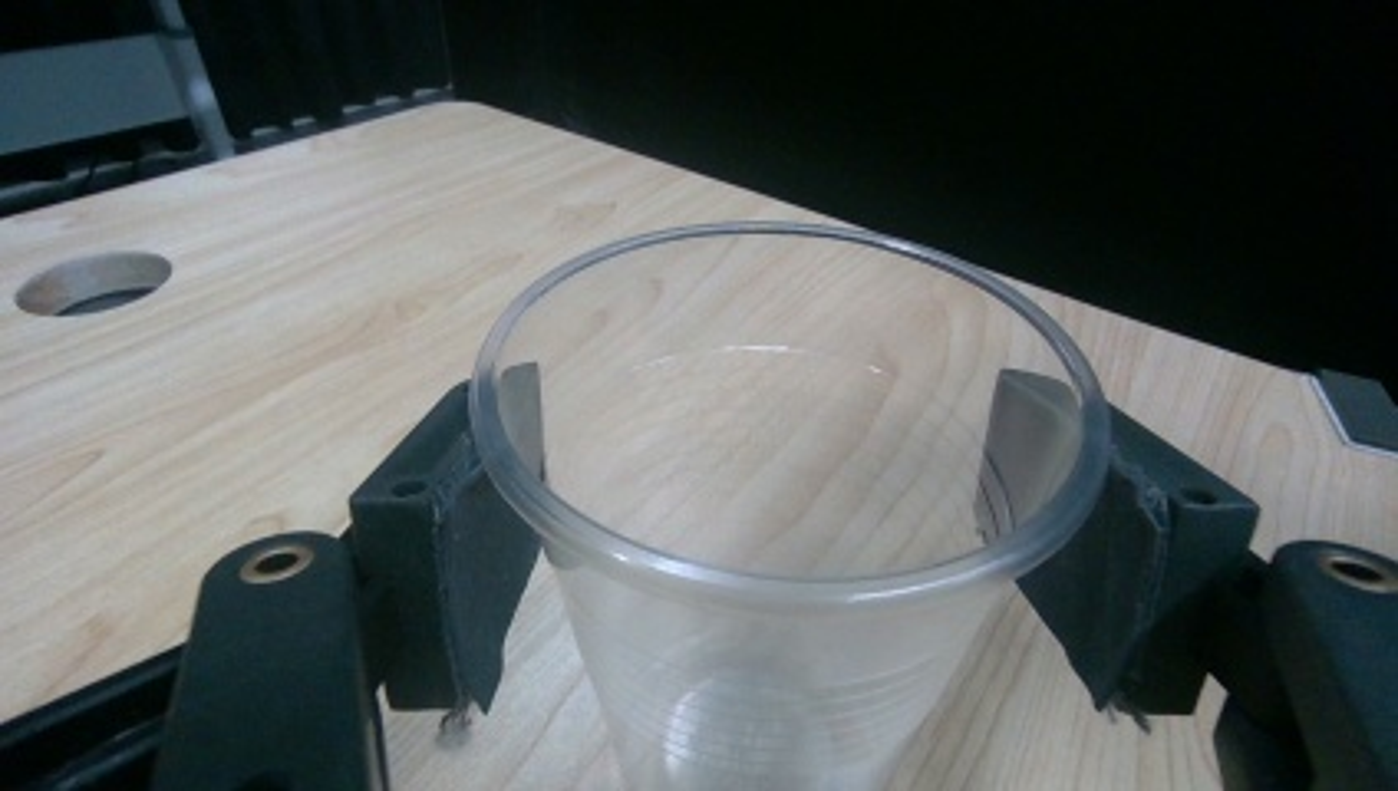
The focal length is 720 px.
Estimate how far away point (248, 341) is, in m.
0.26
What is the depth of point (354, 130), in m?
0.42
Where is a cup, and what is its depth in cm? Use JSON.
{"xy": [736, 357], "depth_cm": 10.8}
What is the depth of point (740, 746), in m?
0.08
